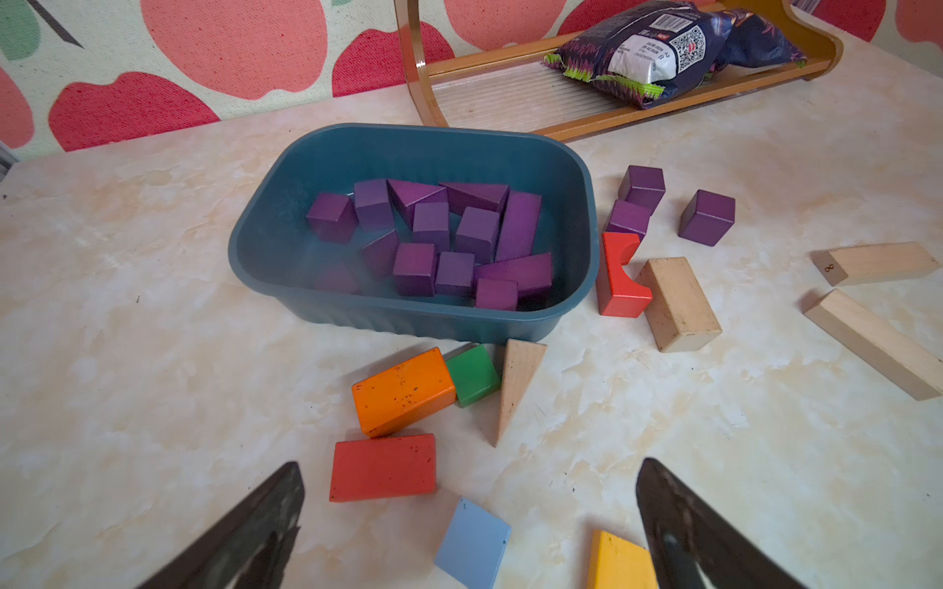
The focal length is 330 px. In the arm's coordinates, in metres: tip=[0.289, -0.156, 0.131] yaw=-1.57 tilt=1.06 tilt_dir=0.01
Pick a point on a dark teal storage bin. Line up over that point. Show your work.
Dark teal storage bin: pixel (255, 244)
Where the gripper would land: (470, 496)
Offset right in the picture: about -0.151 m
Offset up in the picture: about 0.145 m
Picture right, in the arm's axes = (cos(yaw), sin(yaw)) = (cos(-1.57), sin(-1.57)) = (0.001, -1.000)
Picture up, in the arm's axes = (-sin(yaw), cos(yaw)) = (1.000, 0.001)
Move = offset right * picture right + offset up * picture up = -0.151 * (0.001, -1.000) + 0.145 * (1.000, 0.001) = (0.145, 0.151) m
New position = tip + move = (0.289, -0.156) + (0.145, 0.151) = (0.434, -0.005) m
Distance to move = sqrt(0.145^2 + 0.151^2) = 0.209 m
Lined up already (within 0.02 m)? 0.209 >= 0.02, so no
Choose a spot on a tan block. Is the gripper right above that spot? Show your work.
Tan block: pixel (679, 304)
Where the gripper would land: (470, 496)
Offset right in the picture: about 0.145 m
Offset up in the picture: about 0.105 m
Picture right, in the arm's axes = (cos(yaw), sin(yaw)) = (cos(-1.57), sin(-1.57)) = (0.001, -1.000)
Picture up, in the arm's axes = (-sin(yaw), cos(yaw)) = (1.000, 0.001)
Move = offset right * picture right + offset up * picture up = 0.145 * (0.001, -1.000) + 0.105 * (1.000, 0.001) = (0.105, -0.145) m
New position = tip + move = (0.289, -0.156) + (0.105, -0.145) = (0.394, -0.301) m
Distance to move = sqrt(0.105^2 + (-0.145)^2) = 0.179 m
Lined up (within 0.02 m)? 0.179 >= 0.02, so no
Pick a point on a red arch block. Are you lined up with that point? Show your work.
Red arch block: pixel (620, 275)
Where the gripper would land: (470, 496)
Offset right in the picture: about 0.112 m
Offset up in the picture: about 0.130 m
Picture right, in the arm's axes = (cos(yaw), sin(yaw)) = (cos(-1.57), sin(-1.57)) = (0.001, -1.000)
Picture up, in the arm's axes = (-sin(yaw), cos(yaw)) = (1.000, 0.001)
Move = offset right * picture right + offset up * picture up = 0.112 * (0.001, -1.000) + 0.130 * (1.000, 0.001) = (0.130, -0.112) m
New position = tip + move = (0.289, -0.156) + (0.130, -0.112) = (0.419, -0.268) m
Distance to move = sqrt(0.130^2 + (-0.112)^2) = 0.172 m
Lined up (within 0.02 m)? 0.172 >= 0.02, so no
